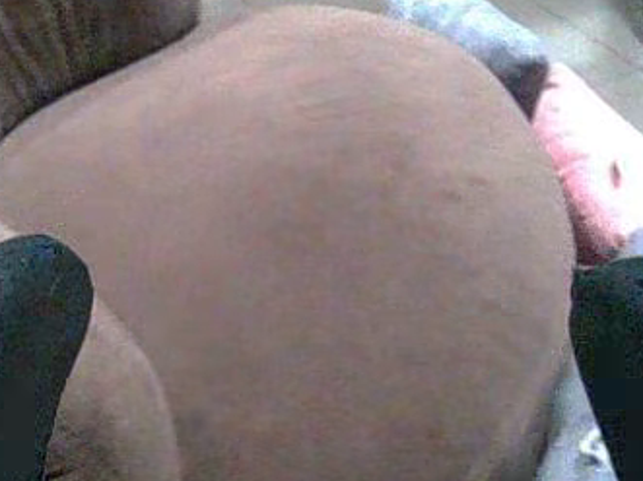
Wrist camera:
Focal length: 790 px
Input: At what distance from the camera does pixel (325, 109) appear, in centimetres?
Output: Approximately 66.7cm
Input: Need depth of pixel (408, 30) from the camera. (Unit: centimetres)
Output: Approximately 83.1cm
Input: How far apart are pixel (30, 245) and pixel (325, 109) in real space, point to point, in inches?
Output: Approximately 23.0in
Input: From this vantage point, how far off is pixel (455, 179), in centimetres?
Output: Approximately 58.4cm
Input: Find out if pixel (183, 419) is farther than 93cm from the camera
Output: No
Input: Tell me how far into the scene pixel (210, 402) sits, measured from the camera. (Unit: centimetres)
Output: Approximately 46.5cm
